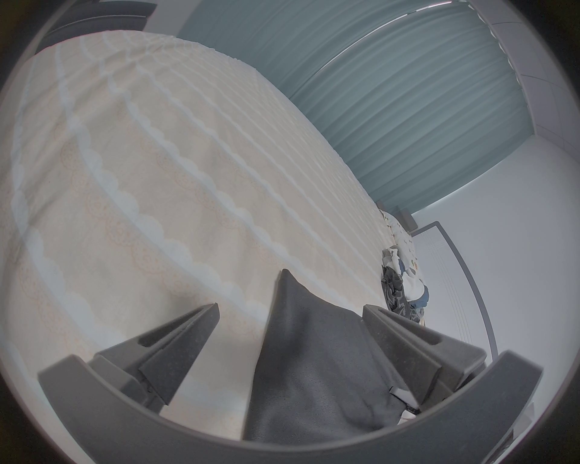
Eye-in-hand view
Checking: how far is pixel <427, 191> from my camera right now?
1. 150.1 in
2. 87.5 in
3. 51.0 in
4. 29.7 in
3
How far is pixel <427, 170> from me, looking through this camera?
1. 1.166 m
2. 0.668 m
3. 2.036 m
1
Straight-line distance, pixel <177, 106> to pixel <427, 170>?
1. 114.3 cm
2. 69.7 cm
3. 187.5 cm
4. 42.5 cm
3
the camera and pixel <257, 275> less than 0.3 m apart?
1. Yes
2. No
1
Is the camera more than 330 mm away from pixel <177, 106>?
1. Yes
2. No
2
